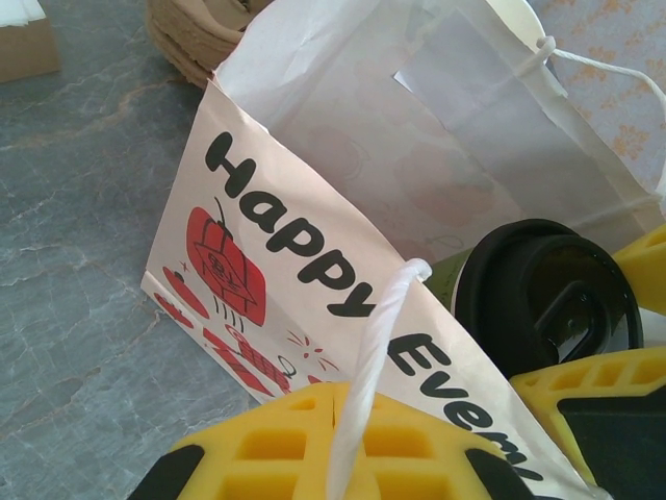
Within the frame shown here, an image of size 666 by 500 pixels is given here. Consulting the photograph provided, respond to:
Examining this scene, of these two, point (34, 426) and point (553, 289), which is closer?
point (553, 289)

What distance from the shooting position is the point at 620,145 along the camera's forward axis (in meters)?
0.65

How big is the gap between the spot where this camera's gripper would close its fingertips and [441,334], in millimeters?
36

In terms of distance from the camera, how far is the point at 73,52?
0.34 m

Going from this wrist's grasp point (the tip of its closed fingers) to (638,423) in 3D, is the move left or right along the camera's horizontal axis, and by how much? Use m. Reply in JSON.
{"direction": "right", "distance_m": 0.069}

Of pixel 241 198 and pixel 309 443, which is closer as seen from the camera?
pixel 309 443

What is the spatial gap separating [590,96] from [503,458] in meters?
0.80

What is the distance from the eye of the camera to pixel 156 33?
319 mm

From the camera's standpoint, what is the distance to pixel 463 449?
6.2 cm

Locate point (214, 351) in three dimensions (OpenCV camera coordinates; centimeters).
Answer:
(-8.3, 7.4, 30.0)

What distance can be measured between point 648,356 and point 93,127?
1.246 ft

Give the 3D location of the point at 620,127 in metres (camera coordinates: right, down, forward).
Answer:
(0.468, -0.197, 0.648)

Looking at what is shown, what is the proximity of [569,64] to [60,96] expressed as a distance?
30.06 inches

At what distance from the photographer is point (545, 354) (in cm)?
13.8

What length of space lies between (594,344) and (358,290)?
101 millimetres

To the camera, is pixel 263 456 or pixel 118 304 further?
pixel 118 304

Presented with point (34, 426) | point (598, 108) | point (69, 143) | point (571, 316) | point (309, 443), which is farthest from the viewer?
point (598, 108)

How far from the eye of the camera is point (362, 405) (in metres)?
0.07

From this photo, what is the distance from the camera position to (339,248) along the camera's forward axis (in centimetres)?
11.2

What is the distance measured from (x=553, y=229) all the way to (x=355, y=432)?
145 mm

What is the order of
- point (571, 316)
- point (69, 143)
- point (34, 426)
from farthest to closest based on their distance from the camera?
1. point (69, 143)
2. point (34, 426)
3. point (571, 316)

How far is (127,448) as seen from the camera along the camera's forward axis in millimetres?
289

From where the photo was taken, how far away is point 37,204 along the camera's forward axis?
30.2 cm

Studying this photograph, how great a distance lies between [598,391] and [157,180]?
0.34 metres

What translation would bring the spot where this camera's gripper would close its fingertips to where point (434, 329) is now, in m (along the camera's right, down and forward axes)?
(0.027, -0.014, 0.016)

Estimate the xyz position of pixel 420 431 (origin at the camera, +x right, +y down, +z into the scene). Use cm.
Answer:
(1.6, 3.1, 6.9)

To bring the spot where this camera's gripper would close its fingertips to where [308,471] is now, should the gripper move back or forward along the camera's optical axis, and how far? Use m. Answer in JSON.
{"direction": "back", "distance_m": 0.036}
